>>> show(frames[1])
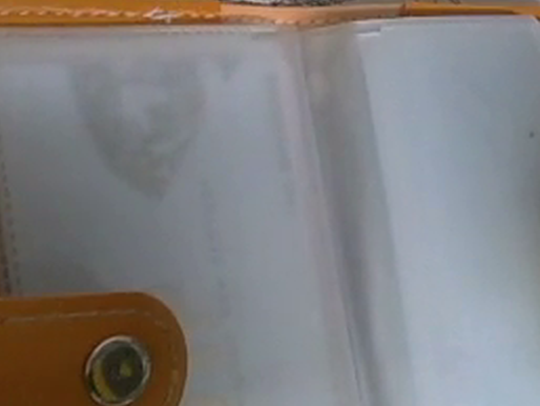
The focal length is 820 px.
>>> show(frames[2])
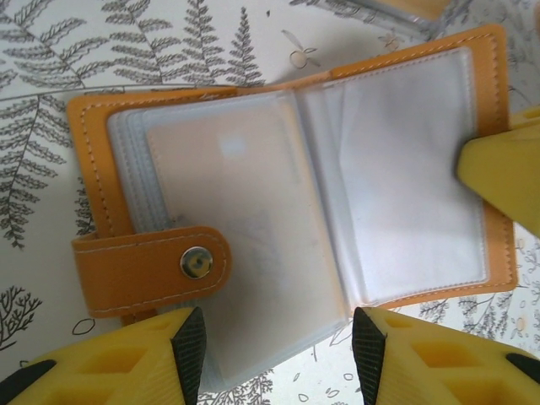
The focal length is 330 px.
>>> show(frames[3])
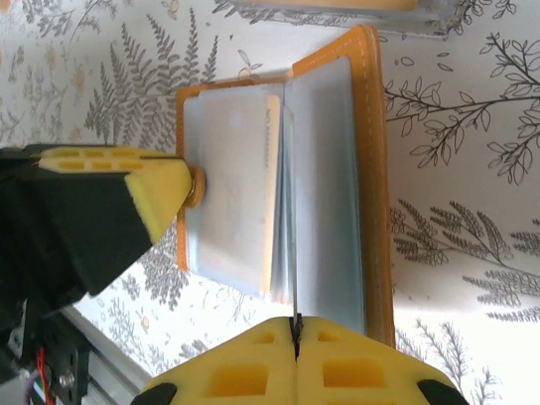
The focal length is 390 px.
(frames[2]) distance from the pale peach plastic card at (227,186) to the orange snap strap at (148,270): 3.7 centimetres
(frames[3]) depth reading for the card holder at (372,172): 11.7 centimetres
